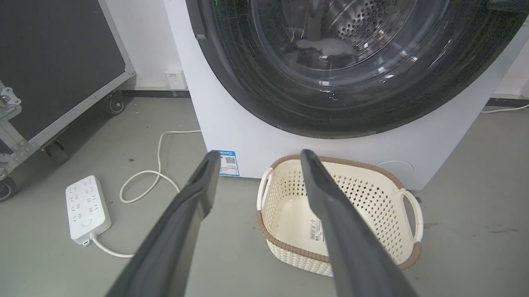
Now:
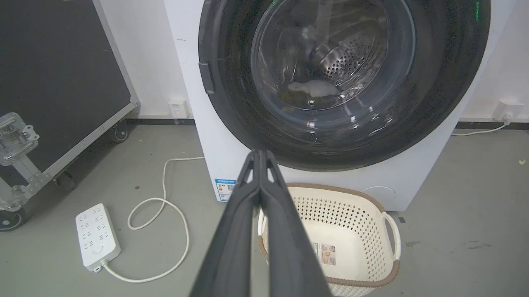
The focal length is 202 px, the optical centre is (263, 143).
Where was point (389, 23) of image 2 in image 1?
out of view
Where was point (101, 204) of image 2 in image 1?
[92, 176]
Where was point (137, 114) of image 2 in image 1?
[134, 85]
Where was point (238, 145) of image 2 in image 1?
[236, 108]
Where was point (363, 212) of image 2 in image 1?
[377, 189]
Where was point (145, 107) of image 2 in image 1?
[141, 77]
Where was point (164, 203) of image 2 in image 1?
[159, 177]
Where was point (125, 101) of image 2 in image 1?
[120, 69]
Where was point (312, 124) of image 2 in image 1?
[326, 82]
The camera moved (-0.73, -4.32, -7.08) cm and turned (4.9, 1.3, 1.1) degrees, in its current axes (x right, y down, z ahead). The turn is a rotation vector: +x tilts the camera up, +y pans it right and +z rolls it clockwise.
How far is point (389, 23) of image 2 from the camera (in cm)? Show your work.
In image 1: out of view, so can't triangulate
Depth ~ 35.9 cm
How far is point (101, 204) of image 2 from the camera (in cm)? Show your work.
In image 1: (92, 176)
Lens distortion: too large to triangulate
Depth ~ 73.4 cm
